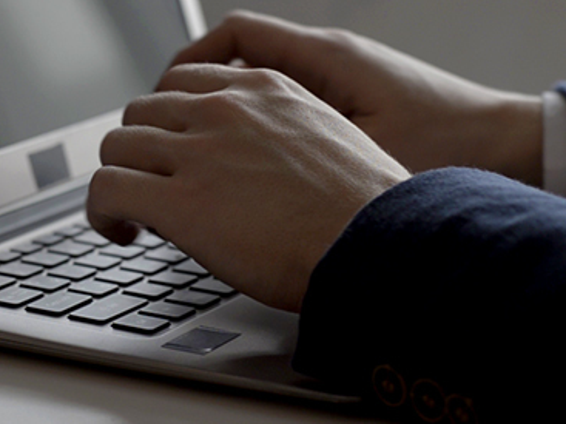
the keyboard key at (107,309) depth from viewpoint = 586 mm
